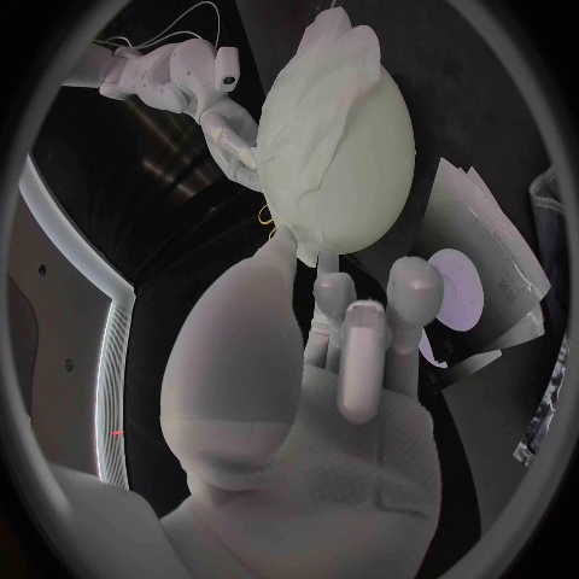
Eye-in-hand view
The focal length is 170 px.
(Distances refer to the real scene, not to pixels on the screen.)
[INFO] measured distance pixel column 229, row 257 to pixel column 214, row 276: 14 cm
[INFO] range pixel column 423, row 176 to pixel column 431, row 379: 28 cm
[INFO] farther from viewpoint pixel column 214, row 276 vs pixel column 431, row 379: pixel column 214, row 276
[INFO] deeper object, pixel column 423, row 176 vs pixel column 239, row 193: pixel column 239, row 193
[INFO] viewer distance to pixel column 170, row 269: 115 cm
[INFO] pixel column 187, row 240 camera depth: 116 cm
